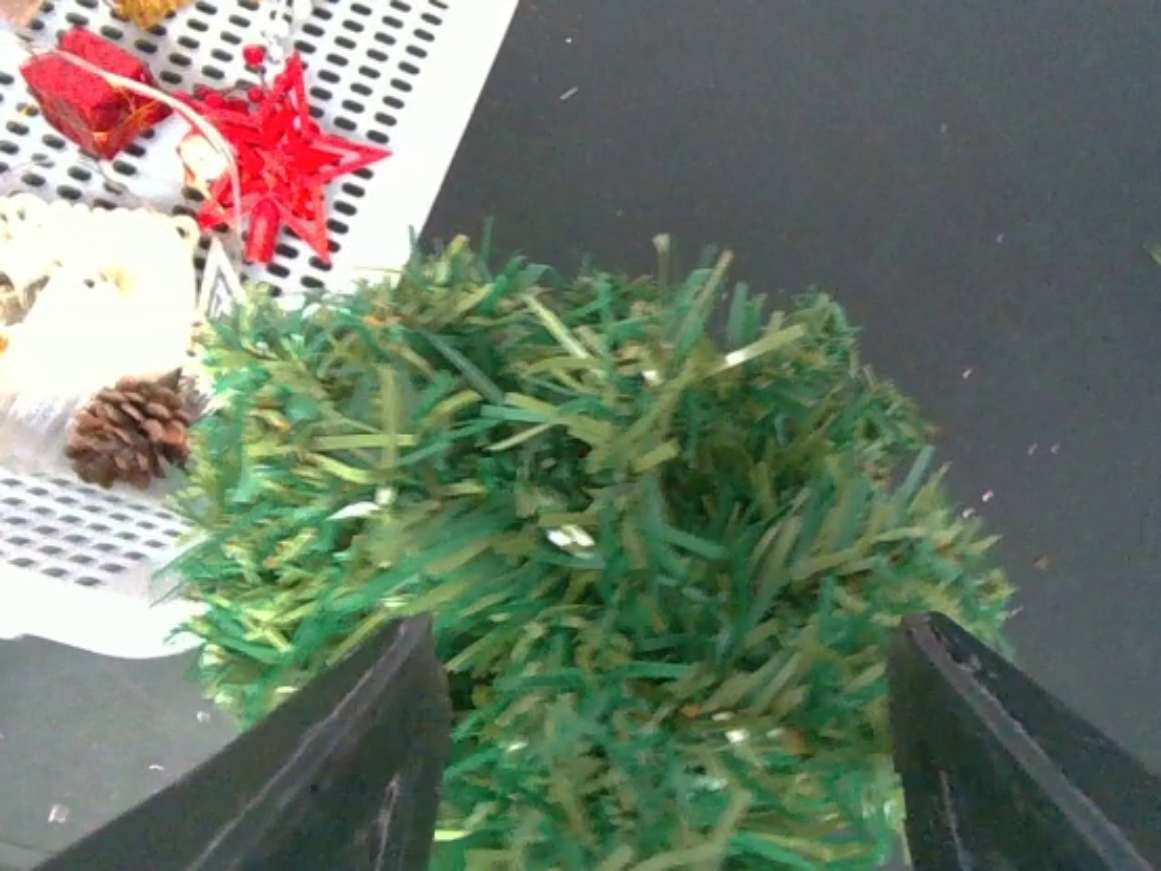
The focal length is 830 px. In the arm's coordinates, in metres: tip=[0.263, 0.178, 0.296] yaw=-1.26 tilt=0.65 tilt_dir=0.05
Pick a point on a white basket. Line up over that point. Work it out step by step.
White basket: pixel (397, 61)
Where the gripper would land: (622, 618)
Offset right in the image: about -0.075 m
Offset up in the image: about 0.231 m
Image right, in the arm's axes = (cos(yaw), sin(yaw)) = (cos(-1.26), sin(-1.26)) = (0.306, -0.952)
Image up, in the arm's axes = (-sin(yaw), cos(yaw)) = (0.952, 0.306)
Move = offset right * image right + offset up * image up = -0.075 * (0.306, -0.952) + 0.231 * (0.952, 0.306) = (0.197, 0.142) m
Goal = tip + move = (0.263, 0.178) + (0.197, 0.142) = (0.460, 0.320) m
Distance to move = sqrt(0.197^2 + 0.142^2) = 0.243 m
Lined up already (within 0.02 m)? 0.243 >= 0.02, so no
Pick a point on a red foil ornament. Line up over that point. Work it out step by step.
Red foil ornament: pixel (286, 156)
Where the gripper would land: (622, 618)
Offset right in the image: about -0.117 m
Offset up in the image: about 0.172 m
Image right, in the arm's axes = (cos(yaw), sin(yaw)) = (cos(-1.26), sin(-1.26)) = (0.306, -0.952)
Image up, in the arm's axes = (-sin(yaw), cos(yaw)) = (0.952, 0.306)
Move = offset right * image right + offset up * image up = -0.117 * (0.306, -0.952) + 0.172 * (0.952, 0.306) = (0.128, 0.164) m
Goal = tip + move = (0.263, 0.178) + (0.128, 0.164) = (0.391, 0.342) m
Distance to move = sqrt(0.128^2 + 0.164^2) = 0.208 m
Lined up already (within 0.02 m)? 0.208 >= 0.02, so no
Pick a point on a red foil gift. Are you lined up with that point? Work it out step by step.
Red foil gift: pixel (95, 114)
Where the gripper would land: (622, 618)
Offset right in the image: about -0.185 m
Offset up in the image: about 0.176 m
Image right, in the arm's axes = (cos(yaw), sin(yaw)) = (cos(-1.26), sin(-1.26)) = (0.306, -0.952)
Image up, in the arm's axes = (-sin(yaw), cos(yaw)) = (0.952, 0.306)
Move = offset right * image right + offset up * image up = -0.185 * (0.306, -0.952) + 0.176 * (0.952, 0.306) = (0.111, 0.230) m
Goal = tip + move = (0.263, 0.178) + (0.111, 0.230) = (0.374, 0.408) m
Distance to move = sqrt(0.111^2 + 0.230^2) = 0.255 m
Lined up (within 0.02 m)? 0.255 >= 0.02, so no
